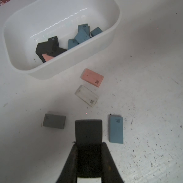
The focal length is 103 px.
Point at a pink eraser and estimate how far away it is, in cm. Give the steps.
Position in the image: (92, 77)
Edges: (82, 72), (101, 82)
Size in pixels = √((101 − 82)² + (82 − 72)²) = 21 px
Actual size ≈ 4.8 cm
Depth = focal length × actual size ÷ size in pixels = 103 × 4.8 ÷ 21 = 23.5 cm
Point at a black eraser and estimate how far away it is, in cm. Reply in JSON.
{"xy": [88, 131], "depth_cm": 8.9}
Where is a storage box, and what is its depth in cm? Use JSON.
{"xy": [64, 66], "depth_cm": 22.8}
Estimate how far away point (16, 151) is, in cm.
21.5
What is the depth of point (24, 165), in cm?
20.6
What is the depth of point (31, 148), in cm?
21.3
